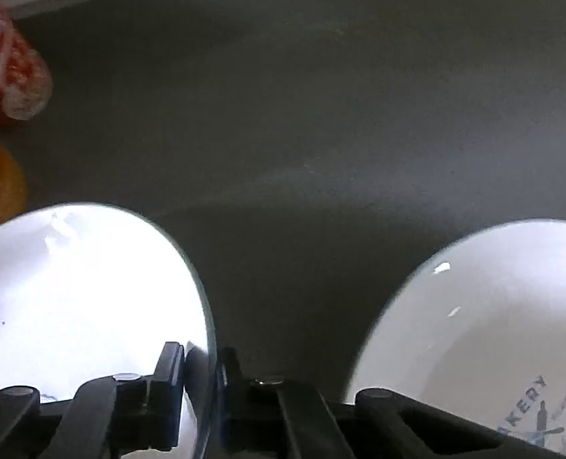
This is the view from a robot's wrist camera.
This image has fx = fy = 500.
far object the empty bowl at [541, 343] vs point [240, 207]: Point [240, 207]
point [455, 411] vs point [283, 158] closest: Point [455, 411]
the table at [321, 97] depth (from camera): 28 cm
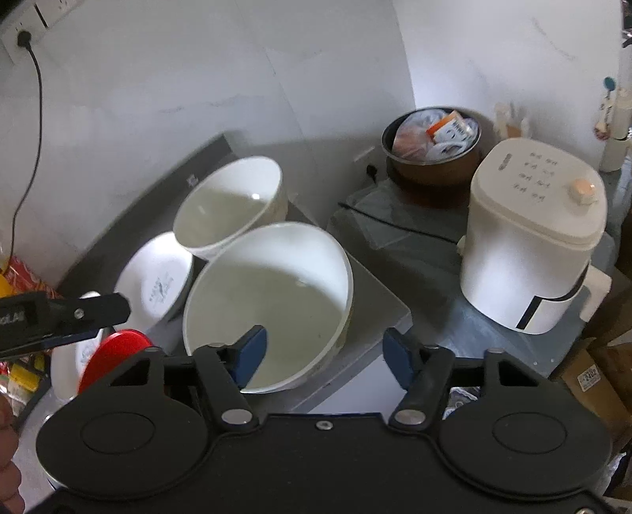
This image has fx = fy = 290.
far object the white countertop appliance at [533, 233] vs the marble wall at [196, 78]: The marble wall
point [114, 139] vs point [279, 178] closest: Point [279, 178]
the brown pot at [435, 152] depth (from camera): 54 cm
